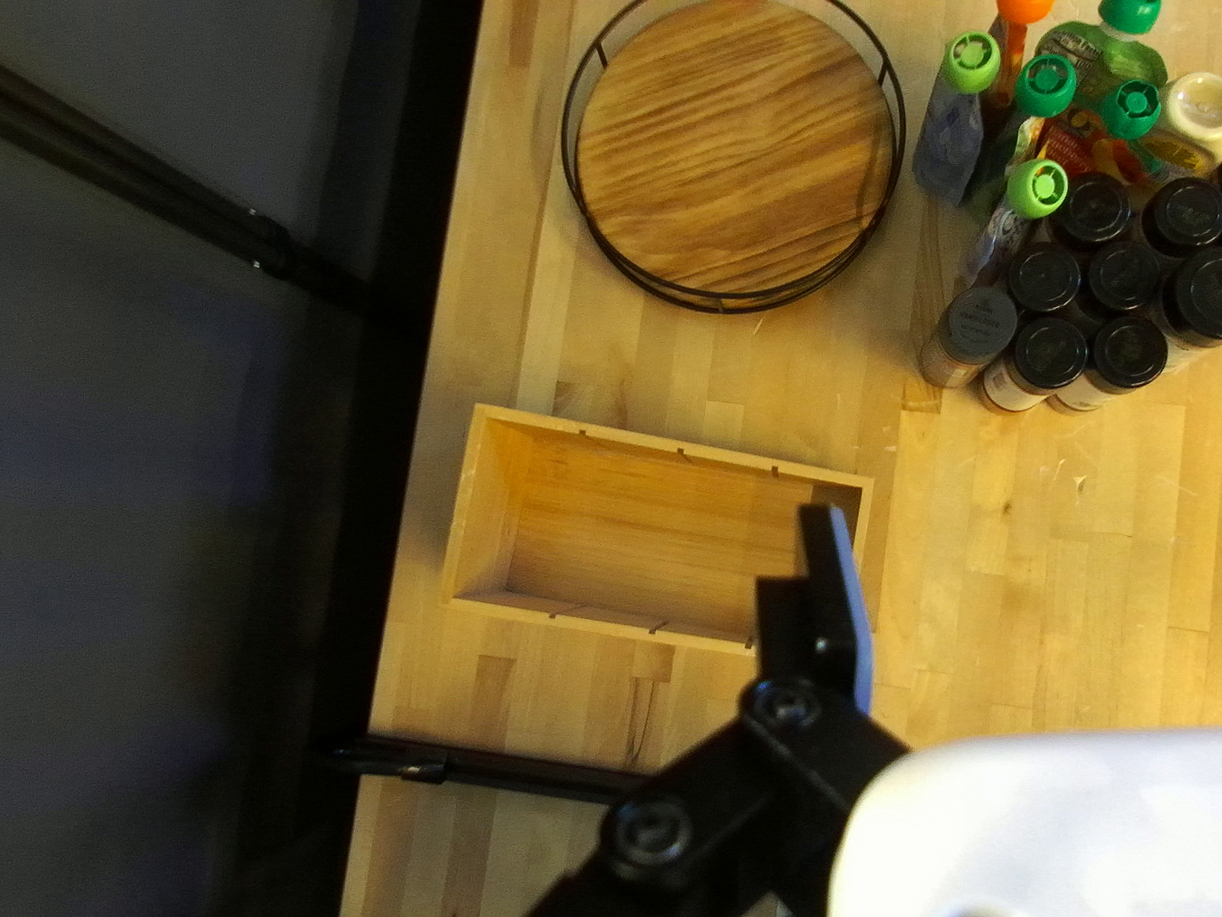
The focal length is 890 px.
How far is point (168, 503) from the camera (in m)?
0.631
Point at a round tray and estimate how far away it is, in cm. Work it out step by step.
Pixel: (731, 126)
Edge pixels: (562, 156), (902, 156)
Size in pixels = 902 - 562 = 340 px
True size ~ 24.7 cm
Depth = focal length * true size / size in pixels = 890 * 24.7 / 340 = 64.7 cm
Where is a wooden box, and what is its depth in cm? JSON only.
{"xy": [624, 526], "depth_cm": 63.9}
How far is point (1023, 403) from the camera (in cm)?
58.8
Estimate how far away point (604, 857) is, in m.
0.094
